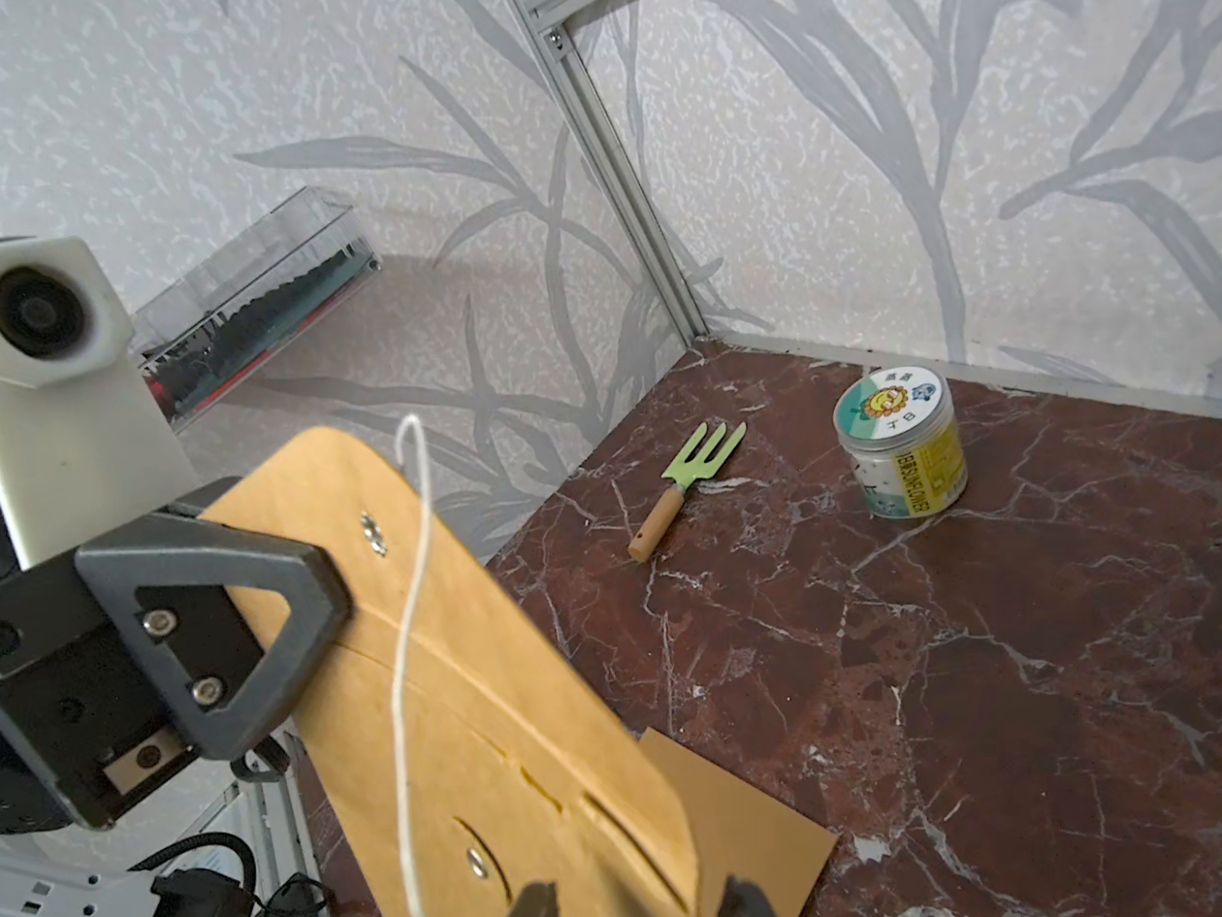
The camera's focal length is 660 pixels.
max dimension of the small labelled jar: 113 mm
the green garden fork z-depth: 706 mm
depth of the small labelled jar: 476 mm
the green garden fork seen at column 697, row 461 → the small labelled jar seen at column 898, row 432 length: 262 mm
